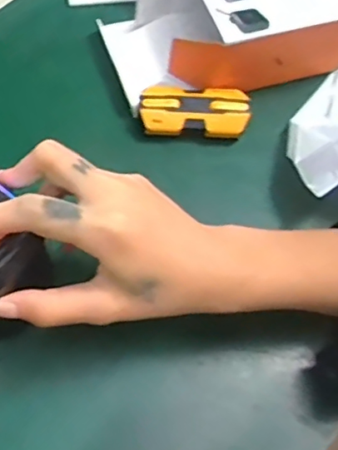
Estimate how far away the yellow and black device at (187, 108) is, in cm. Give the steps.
Edges: (138, 109), (252, 115)
Actual size ≈ 8.3 cm
Apparent size = sqrt((252 - 138)^2 + (115 - 109)^2) = 114 px
Focal length ≈ 570 px
Depth = focal length * actual size / apparent size = 570 * 8.3 / 114 = 41.5 cm
